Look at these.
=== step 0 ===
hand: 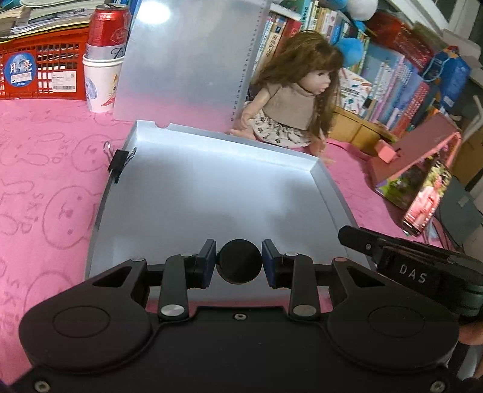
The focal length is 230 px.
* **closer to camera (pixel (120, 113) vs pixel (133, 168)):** pixel (133, 168)
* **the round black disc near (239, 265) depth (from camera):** 13.1 cm
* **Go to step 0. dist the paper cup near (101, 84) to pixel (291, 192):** 34.5 cm
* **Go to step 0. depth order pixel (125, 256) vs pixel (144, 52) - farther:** pixel (144, 52)
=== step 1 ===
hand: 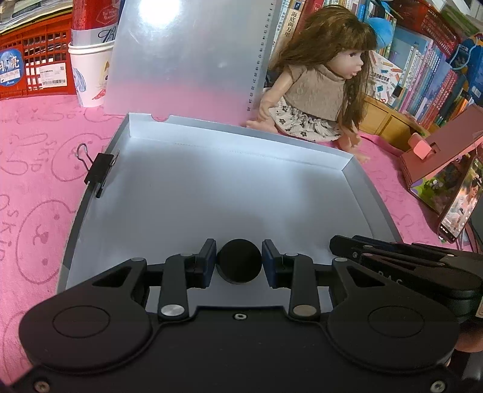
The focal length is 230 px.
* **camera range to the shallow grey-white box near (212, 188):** 21.6 cm
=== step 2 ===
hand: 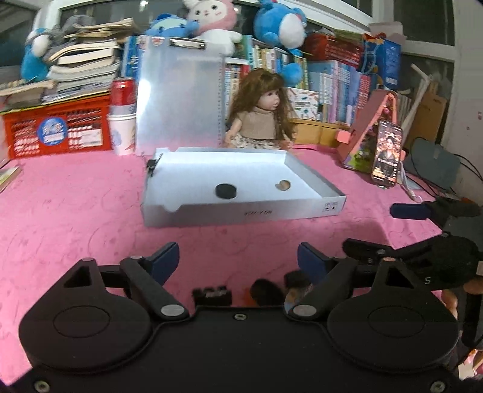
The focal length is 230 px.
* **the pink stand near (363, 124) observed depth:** 53.9 cm
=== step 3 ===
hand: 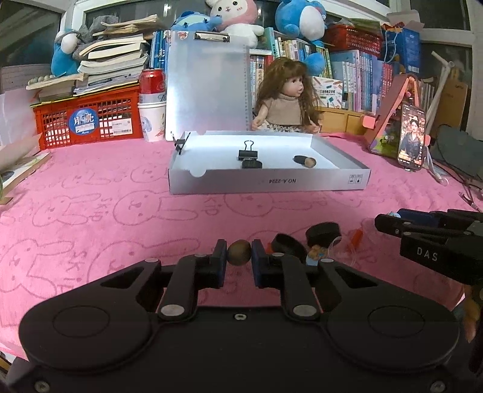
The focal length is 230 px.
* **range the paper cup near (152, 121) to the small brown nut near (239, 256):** 47.5 cm
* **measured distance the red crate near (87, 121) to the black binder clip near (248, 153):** 48.3 cm
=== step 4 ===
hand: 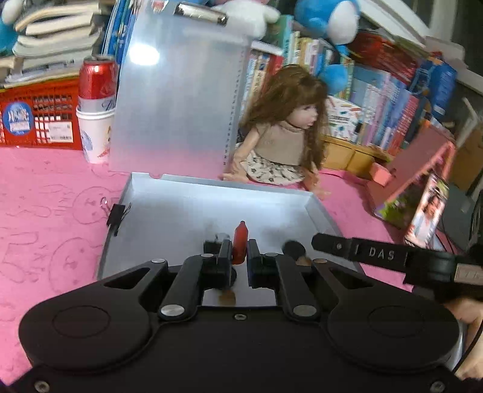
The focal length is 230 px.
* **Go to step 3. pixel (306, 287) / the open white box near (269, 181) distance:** 22.7 cm
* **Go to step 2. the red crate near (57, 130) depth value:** 43.9 cm
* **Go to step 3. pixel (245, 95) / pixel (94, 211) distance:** 47.1 cm
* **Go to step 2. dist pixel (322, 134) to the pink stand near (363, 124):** 18.2 cm
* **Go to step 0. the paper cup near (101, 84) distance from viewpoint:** 27.9 cm
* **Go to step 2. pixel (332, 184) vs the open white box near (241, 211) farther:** pixel (332, 184)
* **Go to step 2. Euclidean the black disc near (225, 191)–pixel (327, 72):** 59.8 cm
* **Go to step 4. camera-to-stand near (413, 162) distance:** 38.6 cm
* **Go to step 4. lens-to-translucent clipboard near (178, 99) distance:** 35.5 cm
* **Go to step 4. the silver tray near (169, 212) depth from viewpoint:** 29.4 cm
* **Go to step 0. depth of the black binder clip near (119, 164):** 20.9 cm
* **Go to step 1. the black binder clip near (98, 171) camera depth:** 15.3 cm
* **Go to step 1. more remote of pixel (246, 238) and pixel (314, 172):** pixel (314, 172)
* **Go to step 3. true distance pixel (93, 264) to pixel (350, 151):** 59.0 cm
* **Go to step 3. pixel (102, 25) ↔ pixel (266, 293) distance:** 74.0 cm
